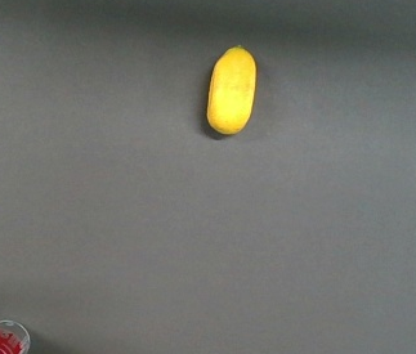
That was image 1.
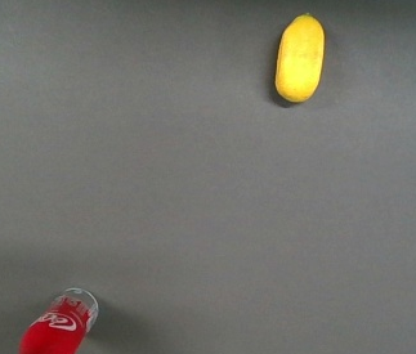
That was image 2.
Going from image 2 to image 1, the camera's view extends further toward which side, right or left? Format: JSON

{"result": "right"}

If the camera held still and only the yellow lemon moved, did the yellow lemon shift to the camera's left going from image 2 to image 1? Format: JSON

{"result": "yes"}

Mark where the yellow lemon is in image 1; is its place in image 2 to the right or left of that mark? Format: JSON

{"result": "right"}

